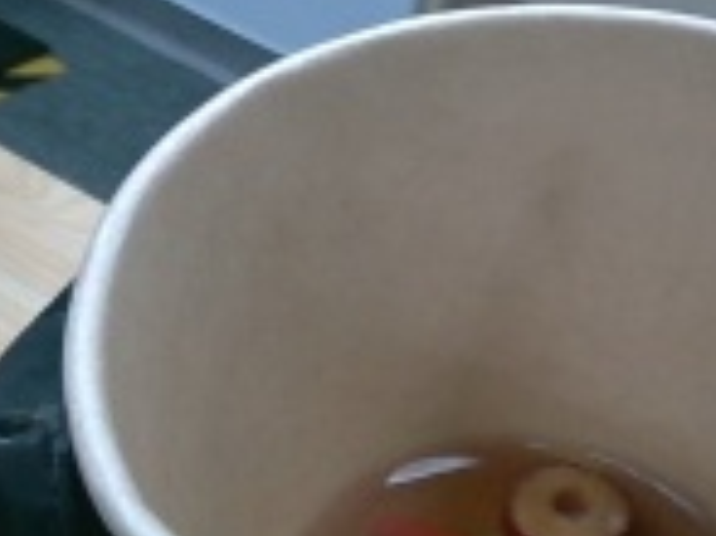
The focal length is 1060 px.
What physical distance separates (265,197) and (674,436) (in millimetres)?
67

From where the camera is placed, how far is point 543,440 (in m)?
0.149

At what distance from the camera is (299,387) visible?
118 mm

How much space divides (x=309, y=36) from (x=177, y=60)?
25.5 cm

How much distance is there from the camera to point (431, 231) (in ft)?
0.397

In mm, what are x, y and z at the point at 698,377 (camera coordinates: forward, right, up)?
(126, 42, -13)

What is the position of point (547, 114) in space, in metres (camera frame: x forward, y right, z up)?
(0.112, 0.021, 0.017)

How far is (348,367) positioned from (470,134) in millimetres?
32

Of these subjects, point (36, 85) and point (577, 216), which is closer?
point (577, 216)

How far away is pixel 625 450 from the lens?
0.143 meters

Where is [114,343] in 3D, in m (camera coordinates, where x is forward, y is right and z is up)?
(0.078, -0.017, -0.005)

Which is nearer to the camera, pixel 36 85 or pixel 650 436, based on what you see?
pixel 650 436

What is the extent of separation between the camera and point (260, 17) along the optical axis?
1744 millimetres

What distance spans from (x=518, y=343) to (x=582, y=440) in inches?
0.77

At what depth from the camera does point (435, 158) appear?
114 mm

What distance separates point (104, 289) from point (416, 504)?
2.76 inches

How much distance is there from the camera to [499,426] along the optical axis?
0.147 meters

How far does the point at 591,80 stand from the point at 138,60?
1.770 m

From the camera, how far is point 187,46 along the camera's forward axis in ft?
6.018

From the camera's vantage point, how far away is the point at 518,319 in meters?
0.134
